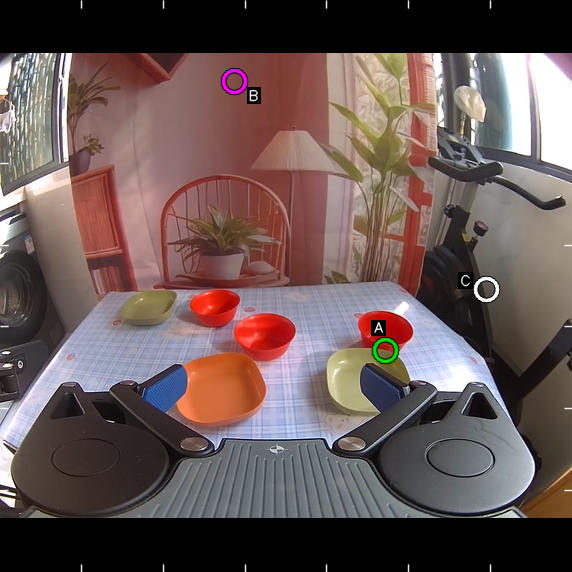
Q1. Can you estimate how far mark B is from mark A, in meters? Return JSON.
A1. {"answer_m": 0.801}

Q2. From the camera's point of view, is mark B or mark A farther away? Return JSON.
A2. {"answer": "mark B"}

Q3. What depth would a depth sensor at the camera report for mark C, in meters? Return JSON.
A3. {"answer_m": 0.919}

